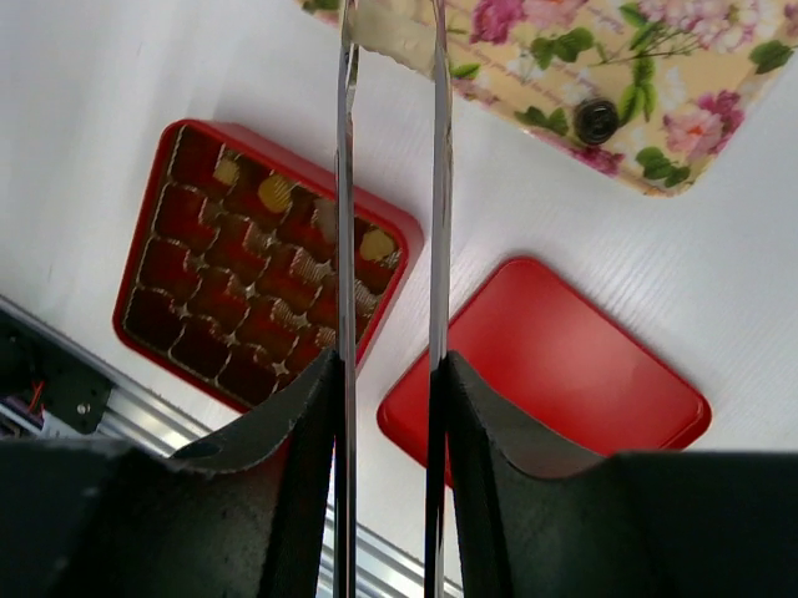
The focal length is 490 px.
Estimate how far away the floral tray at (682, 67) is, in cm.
27.7
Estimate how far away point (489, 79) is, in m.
0.313
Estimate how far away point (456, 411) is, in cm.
11.6
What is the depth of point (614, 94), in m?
0.299
